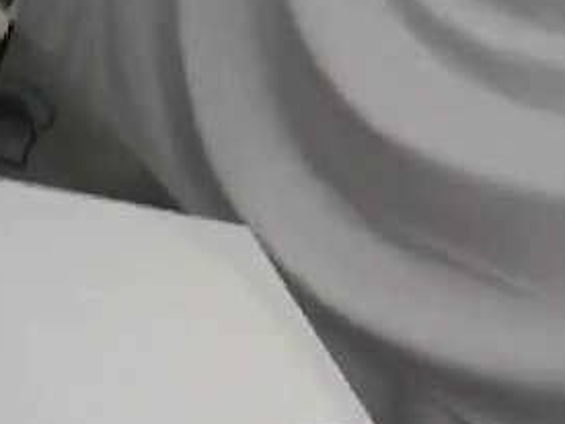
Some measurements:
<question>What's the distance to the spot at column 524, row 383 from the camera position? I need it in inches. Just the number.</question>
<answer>48.4</answer>
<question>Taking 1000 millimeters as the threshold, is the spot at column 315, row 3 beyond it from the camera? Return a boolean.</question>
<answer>true</answer>
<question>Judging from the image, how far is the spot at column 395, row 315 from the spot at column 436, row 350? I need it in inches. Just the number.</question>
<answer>3.8</answer>
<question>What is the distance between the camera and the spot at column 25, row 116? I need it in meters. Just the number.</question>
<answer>2.647</answer>
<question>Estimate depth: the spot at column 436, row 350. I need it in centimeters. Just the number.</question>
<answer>134.5</answer>
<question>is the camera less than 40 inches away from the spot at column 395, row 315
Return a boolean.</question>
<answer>false</answer>
